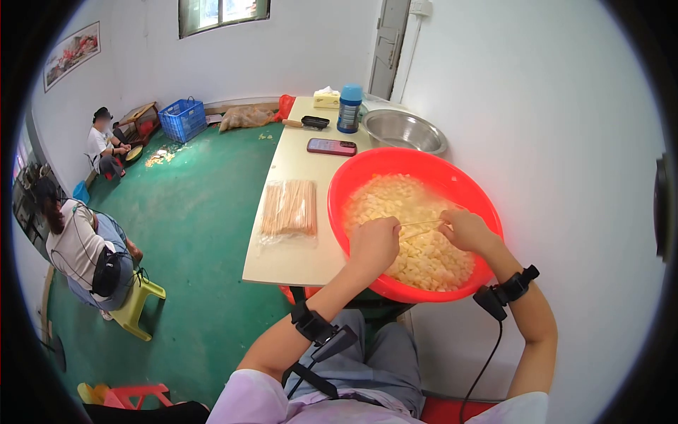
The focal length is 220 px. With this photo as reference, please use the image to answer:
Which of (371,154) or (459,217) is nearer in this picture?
(459,217)

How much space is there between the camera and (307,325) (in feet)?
0.81

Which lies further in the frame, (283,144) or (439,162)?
(283,144)

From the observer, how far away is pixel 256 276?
0.41 metres

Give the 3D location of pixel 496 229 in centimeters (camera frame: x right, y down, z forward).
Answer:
(35.0, 5.4, 40.7)

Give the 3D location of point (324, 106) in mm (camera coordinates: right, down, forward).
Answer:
(-95, -487, 969)

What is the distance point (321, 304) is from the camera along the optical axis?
260 millimetres

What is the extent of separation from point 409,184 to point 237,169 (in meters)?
1.69

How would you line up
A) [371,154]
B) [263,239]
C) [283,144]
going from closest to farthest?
[263,239] → [371,154] → [283,144]

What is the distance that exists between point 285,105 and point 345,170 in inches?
85.63

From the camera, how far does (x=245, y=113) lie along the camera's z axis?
2136mm

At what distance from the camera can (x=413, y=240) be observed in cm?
40.8

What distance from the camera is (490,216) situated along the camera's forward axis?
441 millimetres

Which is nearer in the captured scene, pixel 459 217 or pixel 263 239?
pixel 459 217

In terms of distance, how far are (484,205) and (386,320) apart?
0.76 m

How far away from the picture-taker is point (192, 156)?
73.04 inches

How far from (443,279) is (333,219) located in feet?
0.77

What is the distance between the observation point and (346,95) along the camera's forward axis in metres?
0.73

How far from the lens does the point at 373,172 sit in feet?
1.81

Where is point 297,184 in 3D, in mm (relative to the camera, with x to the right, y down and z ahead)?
(-125, -58, 569)

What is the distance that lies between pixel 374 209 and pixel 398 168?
168mm

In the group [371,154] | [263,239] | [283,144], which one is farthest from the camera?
[283,144]

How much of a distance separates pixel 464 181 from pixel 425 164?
0.12m
